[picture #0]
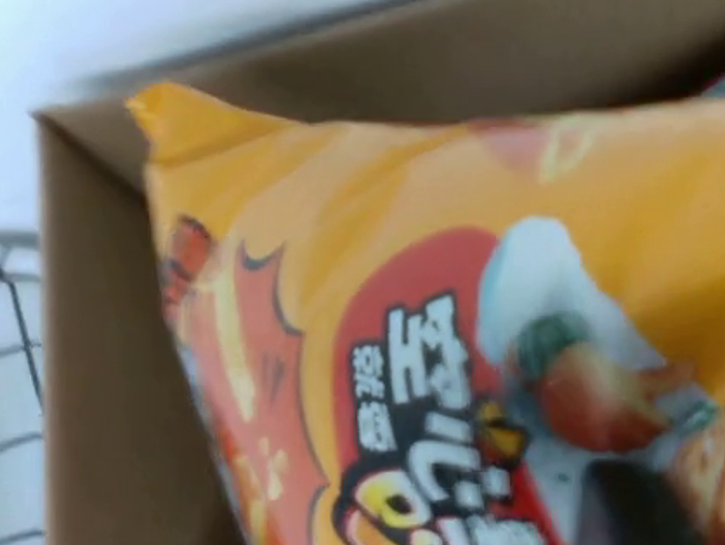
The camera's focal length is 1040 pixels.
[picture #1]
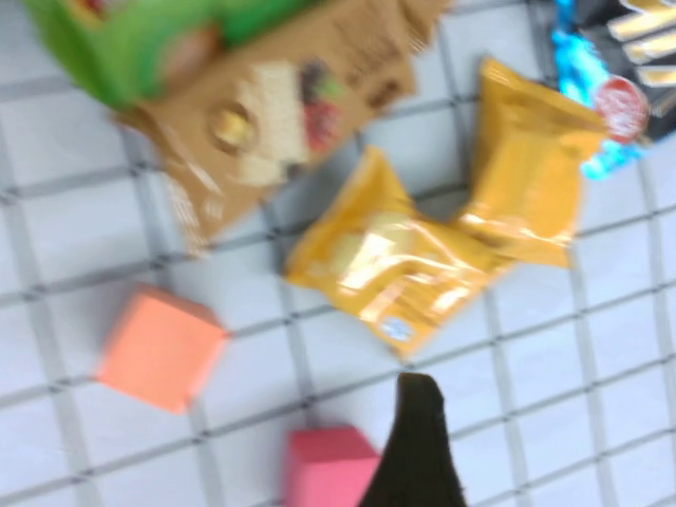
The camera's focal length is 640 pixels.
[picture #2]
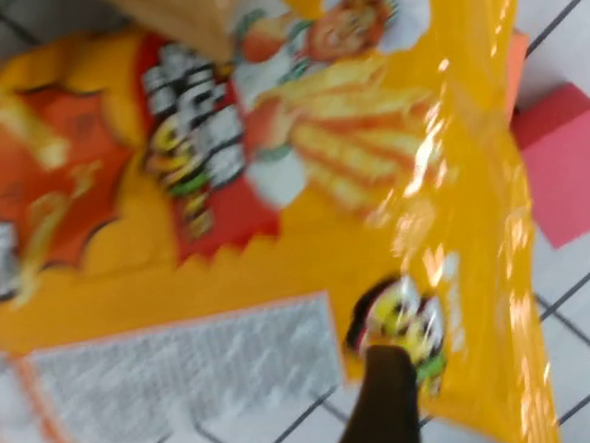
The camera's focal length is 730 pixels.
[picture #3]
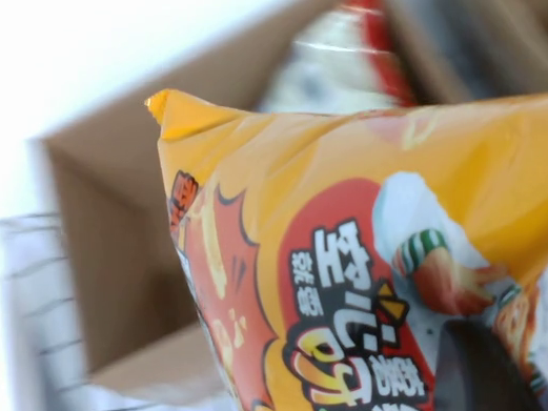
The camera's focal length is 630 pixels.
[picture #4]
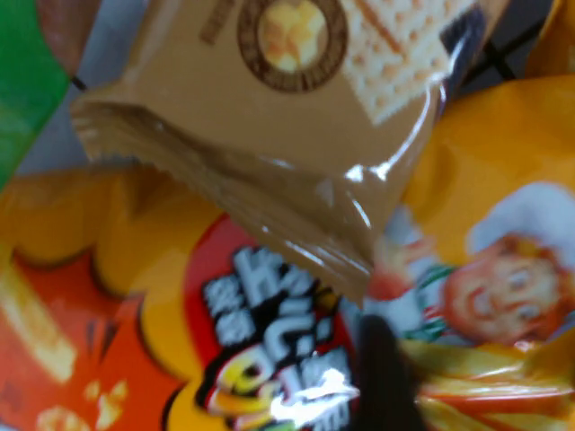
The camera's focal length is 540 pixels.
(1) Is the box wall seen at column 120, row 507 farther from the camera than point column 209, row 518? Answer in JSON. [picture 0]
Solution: {"answer": false}
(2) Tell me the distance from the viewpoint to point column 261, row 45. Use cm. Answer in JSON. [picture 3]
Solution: {"answer_cm": 50.1}
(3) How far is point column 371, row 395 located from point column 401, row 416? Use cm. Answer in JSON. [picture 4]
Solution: {"answer_cm": 0.6}
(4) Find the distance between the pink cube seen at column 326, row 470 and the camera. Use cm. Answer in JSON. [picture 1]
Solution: {"answer_cm": 26.5}
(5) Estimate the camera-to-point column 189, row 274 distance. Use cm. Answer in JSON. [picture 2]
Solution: {"answer_cm": 20.6}
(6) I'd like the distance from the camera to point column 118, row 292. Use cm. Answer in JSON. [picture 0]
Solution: {"answer_cm": 32.0}
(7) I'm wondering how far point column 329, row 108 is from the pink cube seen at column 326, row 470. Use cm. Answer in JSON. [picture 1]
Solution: {"answer_cm": 14.8}
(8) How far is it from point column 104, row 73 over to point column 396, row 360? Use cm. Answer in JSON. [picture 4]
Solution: {"answer_cm": 12.5}
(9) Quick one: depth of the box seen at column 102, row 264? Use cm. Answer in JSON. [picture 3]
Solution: {"answer_cm": 48.1}
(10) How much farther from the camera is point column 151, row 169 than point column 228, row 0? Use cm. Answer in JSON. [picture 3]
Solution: {"answer_cm": 8.1}
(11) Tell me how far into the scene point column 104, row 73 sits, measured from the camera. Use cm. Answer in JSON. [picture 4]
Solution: {"answer_cm": 16.5}
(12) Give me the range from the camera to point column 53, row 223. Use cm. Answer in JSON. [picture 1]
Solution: {"answer_cm": 26.4}
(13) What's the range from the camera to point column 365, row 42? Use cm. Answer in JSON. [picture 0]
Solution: {"answer_cm": 30.1}
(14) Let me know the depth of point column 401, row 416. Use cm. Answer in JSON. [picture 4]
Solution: {"answer_cm": 7.6}
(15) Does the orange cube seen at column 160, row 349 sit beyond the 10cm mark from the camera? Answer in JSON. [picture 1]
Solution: {"answer": true}
